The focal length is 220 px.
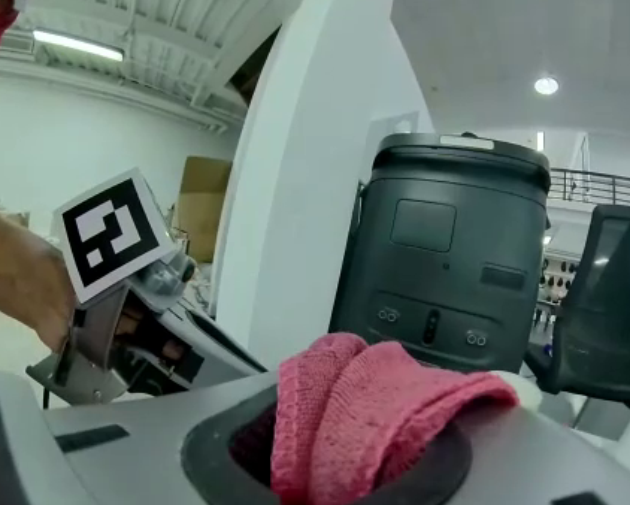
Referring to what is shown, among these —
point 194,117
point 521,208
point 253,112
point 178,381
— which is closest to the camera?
point 178,381

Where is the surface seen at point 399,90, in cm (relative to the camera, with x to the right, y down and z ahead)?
(99.6, -198.5, 228.0)

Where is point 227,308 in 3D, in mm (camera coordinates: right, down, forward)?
(-223, 141, 549)

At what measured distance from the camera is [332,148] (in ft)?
1.68

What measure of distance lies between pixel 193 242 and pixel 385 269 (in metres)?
1.27

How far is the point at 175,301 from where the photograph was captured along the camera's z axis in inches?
6.11

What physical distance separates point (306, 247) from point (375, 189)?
0.971ft

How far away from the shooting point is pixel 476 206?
0.48 m

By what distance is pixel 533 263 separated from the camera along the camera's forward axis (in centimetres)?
42.0

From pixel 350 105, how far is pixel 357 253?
1.346 ft

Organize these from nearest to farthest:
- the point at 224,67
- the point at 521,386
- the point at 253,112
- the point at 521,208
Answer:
the point at 521,386 < the point at 521,208 < the point at 253,112 < the point at 224,67

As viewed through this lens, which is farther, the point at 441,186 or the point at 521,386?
the point at 441,186

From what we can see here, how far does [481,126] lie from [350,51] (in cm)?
621.9

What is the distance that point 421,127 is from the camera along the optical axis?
2.77 metres

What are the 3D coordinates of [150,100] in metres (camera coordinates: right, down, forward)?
(-2.391, -2.143, 2.492)

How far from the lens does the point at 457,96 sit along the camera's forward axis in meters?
3.95

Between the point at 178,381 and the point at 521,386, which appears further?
the point at 521,386

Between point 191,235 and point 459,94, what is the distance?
588.2 cm

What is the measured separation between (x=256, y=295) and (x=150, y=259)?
13.90 inches

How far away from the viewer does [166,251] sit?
117mm

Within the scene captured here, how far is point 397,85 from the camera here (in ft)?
7.36

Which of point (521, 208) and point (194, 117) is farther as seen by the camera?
point (194, 117)

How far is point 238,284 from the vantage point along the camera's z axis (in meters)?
0.52
